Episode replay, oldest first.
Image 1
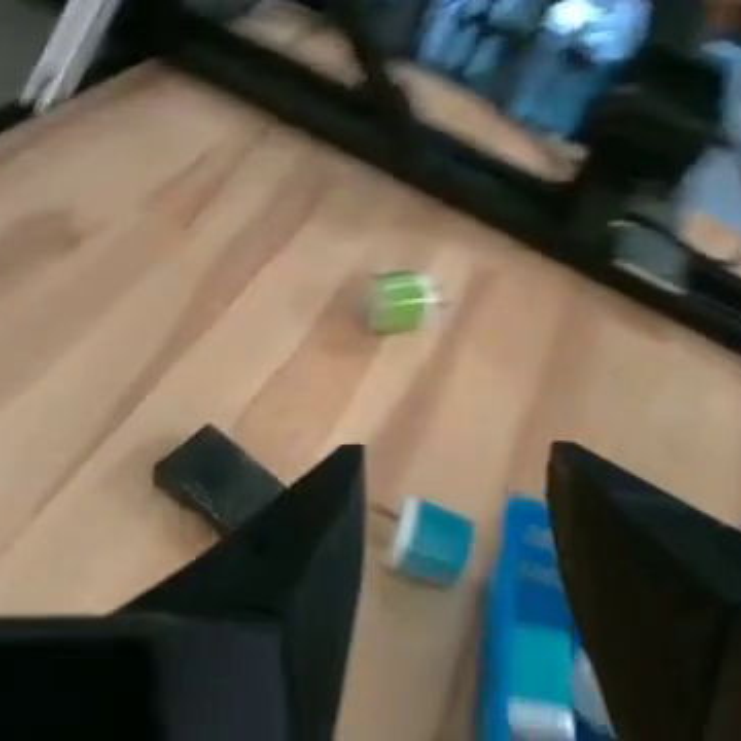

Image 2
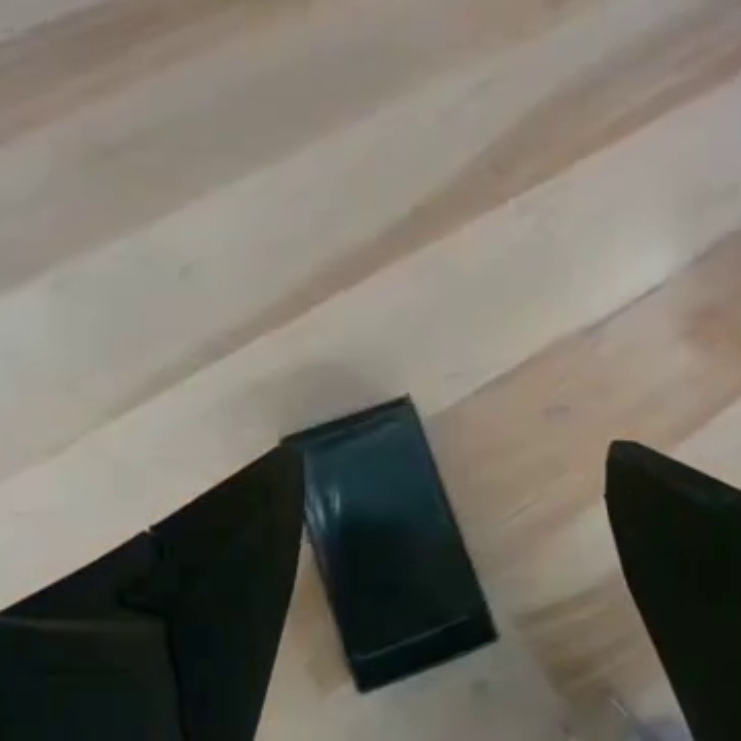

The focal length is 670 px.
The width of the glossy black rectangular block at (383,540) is 3.4 cm.
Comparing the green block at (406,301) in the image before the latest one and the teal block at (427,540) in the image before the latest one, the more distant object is the green block.
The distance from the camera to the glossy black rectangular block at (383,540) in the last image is 15.7 cm.
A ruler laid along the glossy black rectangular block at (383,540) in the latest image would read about 6.1 cm.
